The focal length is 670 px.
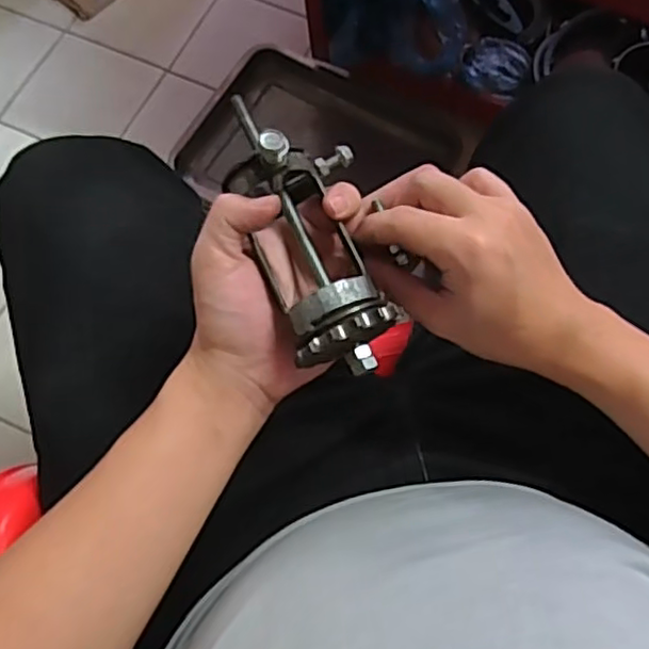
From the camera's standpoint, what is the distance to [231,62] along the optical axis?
3.540 ft

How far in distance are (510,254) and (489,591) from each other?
0.150 metres

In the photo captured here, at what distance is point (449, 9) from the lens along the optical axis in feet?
2.965

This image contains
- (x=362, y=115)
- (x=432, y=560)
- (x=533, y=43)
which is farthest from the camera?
(x=362, y=115)

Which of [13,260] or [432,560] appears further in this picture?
[13,260]

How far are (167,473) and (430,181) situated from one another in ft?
0.623

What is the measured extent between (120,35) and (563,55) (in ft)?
2.312

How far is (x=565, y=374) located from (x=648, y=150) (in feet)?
0.771

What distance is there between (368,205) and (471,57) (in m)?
0.690

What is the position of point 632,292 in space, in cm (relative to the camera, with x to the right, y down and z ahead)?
(19.9, -2.1, 41.9)

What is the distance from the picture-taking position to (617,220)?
1.405 feet

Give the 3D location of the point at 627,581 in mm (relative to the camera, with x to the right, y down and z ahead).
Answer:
(134, 113, 297)

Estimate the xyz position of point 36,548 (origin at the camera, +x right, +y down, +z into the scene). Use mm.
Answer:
(-125, 97, 318)

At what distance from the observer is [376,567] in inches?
12.08

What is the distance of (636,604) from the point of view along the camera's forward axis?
0.287m

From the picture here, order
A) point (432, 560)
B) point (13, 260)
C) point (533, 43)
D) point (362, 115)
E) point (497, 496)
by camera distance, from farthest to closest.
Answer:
1. point (362, 115)
2. point (533, 43)
3. point (13, 260)
4. point (497, 496)
5. point (432, 560)

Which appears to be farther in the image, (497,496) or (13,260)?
(13,260)

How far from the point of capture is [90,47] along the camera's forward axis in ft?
3.614

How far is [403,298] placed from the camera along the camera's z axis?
354 mm

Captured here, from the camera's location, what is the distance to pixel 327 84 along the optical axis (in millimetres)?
1069

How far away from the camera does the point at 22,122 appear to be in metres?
1.089

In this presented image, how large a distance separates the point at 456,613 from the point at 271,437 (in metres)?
0.168

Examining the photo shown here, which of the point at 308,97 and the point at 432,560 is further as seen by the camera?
the point at 308,97
